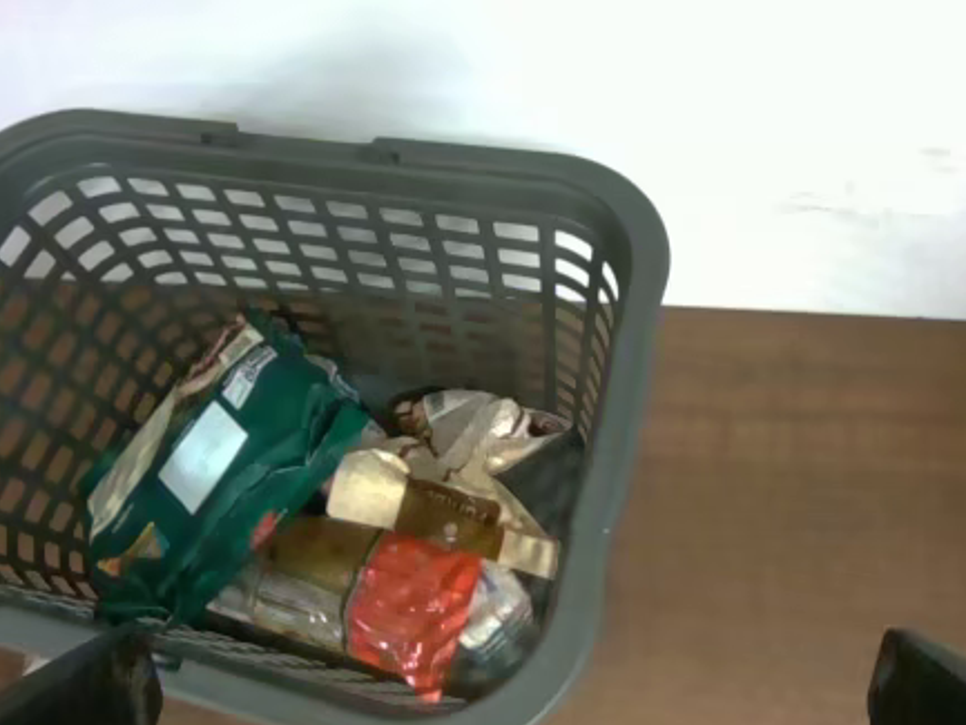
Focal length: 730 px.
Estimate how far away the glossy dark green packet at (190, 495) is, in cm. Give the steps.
Real size: about 20.7 cm
Edges: (98, 590), (320, 362)
Apparent size = sqrt((320 - 98)^2 + (590 - 362)^2) = 318 px
Distance = focal length * real size / apparent size = 730 * 20.7 / 318 = 47.5 cm
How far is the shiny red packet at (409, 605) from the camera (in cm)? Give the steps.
Real size: about 8.0 cm
Edges: (387, 669), (431, 545)
Apparent size = sqrt((431 - 387)^2 + (669 - 545)^2) = 132 px
Distance = focal length * real size / apparent size = 730 * 8.0 / 132 = 44.2 cm
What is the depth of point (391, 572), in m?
0.457
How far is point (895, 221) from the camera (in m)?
0.548
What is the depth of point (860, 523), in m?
0.564
